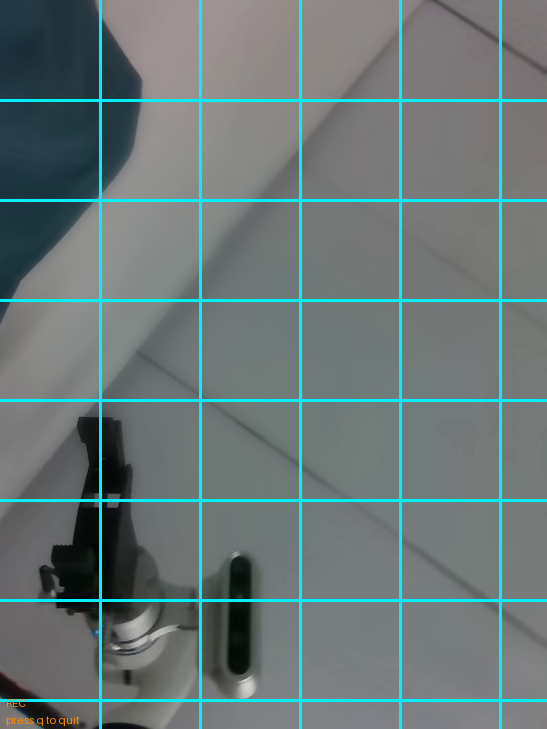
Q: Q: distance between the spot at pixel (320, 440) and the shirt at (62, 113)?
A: Somewhere around 62.2 centimeters.
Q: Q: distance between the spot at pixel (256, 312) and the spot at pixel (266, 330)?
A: Approximately 3.0 centimeters.
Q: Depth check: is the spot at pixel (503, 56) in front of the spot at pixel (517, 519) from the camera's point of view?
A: no
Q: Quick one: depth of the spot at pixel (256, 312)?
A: Estimated at 97.4 centimeters.
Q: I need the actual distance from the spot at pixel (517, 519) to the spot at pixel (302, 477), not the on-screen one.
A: Approximately 29.0 centimeters.
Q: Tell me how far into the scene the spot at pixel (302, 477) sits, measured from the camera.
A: Roughly 91.1 centimeters.
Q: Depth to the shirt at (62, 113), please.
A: Somewhere near 38.7 centimeters.
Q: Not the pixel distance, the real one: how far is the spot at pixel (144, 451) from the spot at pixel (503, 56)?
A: It comes to 85.0 centimeters.
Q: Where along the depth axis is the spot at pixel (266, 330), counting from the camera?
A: It's 96.7 centimeters away.
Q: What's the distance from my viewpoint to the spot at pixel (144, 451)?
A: About 90.3 centimeters from the camera.
